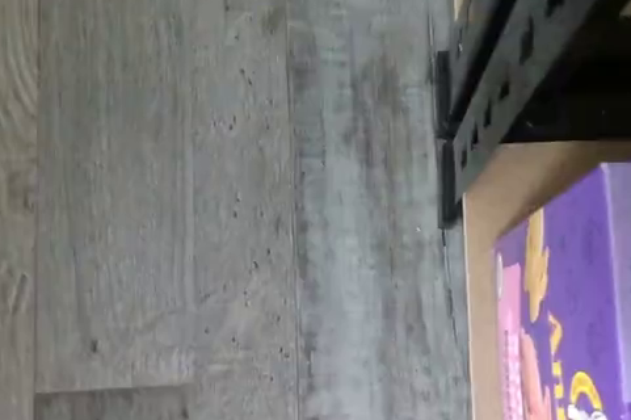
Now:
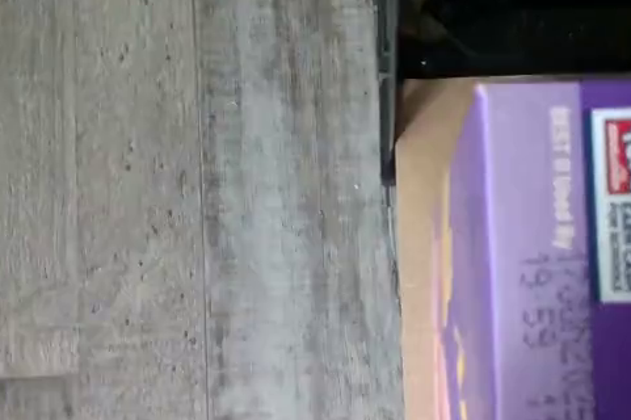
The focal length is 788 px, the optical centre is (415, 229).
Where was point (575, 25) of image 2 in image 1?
[608, 110]
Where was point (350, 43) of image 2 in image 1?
[413, 116]
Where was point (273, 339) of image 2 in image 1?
[352, 354]
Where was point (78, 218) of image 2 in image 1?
[194, 256]
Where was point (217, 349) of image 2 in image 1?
[306, 362]
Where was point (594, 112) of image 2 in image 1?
out of view
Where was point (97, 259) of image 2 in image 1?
[210, 289]
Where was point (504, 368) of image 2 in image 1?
[622, 314]
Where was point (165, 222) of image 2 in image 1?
[265, 259]
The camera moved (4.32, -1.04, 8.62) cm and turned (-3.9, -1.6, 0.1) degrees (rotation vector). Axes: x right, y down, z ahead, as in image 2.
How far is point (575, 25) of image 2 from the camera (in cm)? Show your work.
Match in image 1: (608, 110)
Lens distortion: small
Without the rotation = (608, 110) rotated by (3.9, 1.6, -0.1) degrees = (634, 53)
Shift in x = 634 - 575 = 59 px
Pixels from centre = 634 - 415 = 219 px
Depth = (focal length * move right - pixels from centre * move ahead) / shift = (788 * 4.32 - 219 * 8.62) / 59 = (3404.16 - 1887.78) / 59 = 1516.38 / 59 = 25.7 cm
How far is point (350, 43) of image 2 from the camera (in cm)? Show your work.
Match in image 1: (413, 116)
Lens distortion: small
Without the rotation = (413, 116) rotated by (3.9, 1.6, -0.1) degrees = (435, 61)
Shift in x = 435 - 350 = 85 px
Pixels from centre = 435 - 415 = 20 px
Depth = (focal length * move right - pixels from centre * move ahead) / shift = (788 * 4.32 - 20 * 8.62) / 85 = (3404.16 - 172.4) / 85 = 3231.76 / 85 = 38.0 cm
